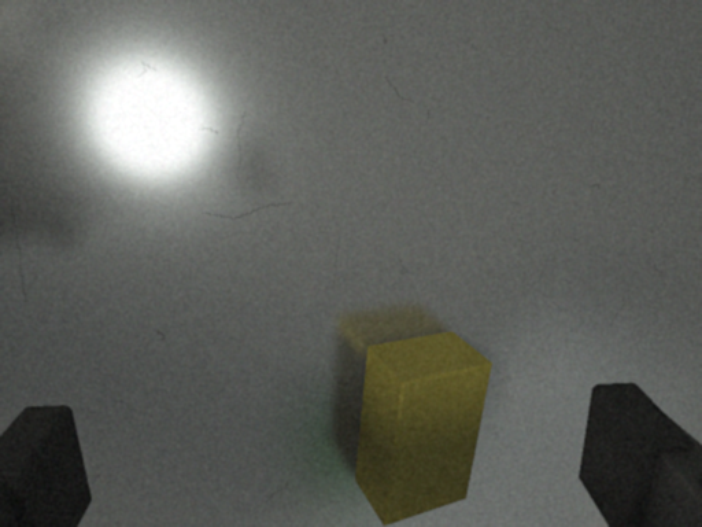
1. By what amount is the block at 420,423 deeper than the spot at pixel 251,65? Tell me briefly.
4.4 centimeters.
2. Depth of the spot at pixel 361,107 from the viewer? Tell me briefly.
Approximately 18.0 centimeters.
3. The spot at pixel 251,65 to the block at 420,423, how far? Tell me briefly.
My estimate is 13.7 centimeters.
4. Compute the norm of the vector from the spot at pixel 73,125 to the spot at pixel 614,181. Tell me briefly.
Around 21.6 centimeters.
